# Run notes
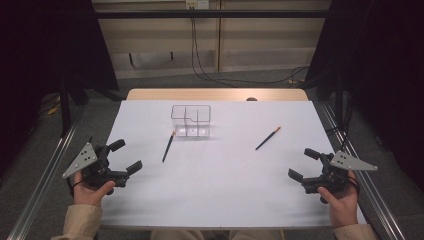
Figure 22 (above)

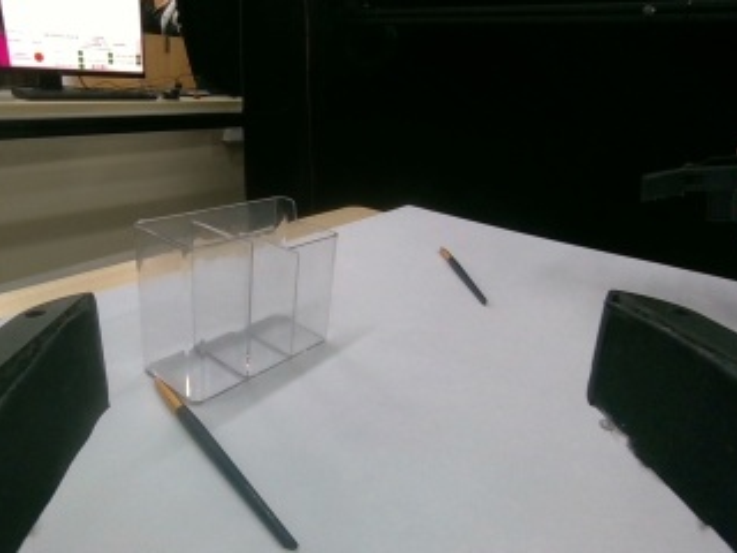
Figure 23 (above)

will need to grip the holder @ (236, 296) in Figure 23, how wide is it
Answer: about 13.2 cm
